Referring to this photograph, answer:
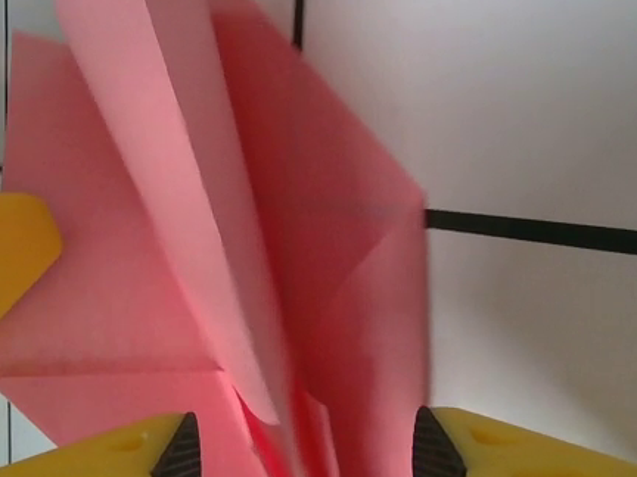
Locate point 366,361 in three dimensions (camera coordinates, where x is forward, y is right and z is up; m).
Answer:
(0.134, 0.011, -0.028)

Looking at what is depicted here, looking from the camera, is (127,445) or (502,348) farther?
(502,348)

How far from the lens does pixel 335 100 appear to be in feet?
0.445

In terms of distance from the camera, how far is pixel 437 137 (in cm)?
11.9

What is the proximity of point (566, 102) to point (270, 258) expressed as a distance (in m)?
0.082

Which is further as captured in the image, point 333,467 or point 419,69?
point 333,467

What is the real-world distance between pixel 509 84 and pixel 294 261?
67 mm

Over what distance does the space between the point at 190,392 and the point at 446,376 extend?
0.229ft

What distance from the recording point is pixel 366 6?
128 mm

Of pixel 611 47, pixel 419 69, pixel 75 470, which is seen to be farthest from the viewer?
pixel 419 69

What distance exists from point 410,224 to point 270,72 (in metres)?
0.057

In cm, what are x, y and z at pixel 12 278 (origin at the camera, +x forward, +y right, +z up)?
(12.0, -6.5, -0.9)

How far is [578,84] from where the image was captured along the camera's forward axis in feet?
0.326

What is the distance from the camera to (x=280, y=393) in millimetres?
140

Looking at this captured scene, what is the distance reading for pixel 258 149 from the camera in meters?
0.154

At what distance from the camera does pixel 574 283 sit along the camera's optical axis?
0.336 ft

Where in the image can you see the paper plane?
(193, 205)

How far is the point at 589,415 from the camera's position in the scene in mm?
102
